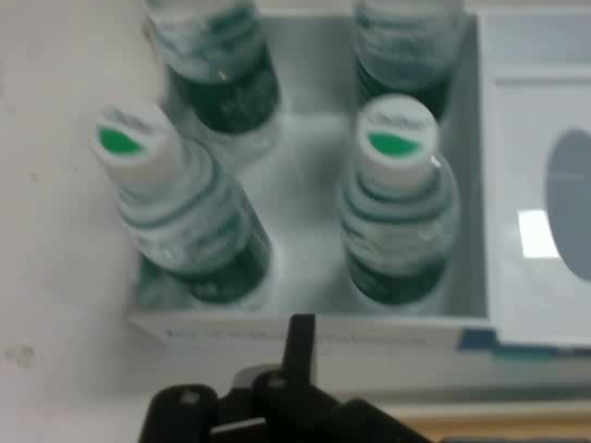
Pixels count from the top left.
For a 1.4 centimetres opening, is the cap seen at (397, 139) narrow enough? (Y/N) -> N
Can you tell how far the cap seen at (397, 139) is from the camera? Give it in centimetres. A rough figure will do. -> About 25 centimetres.
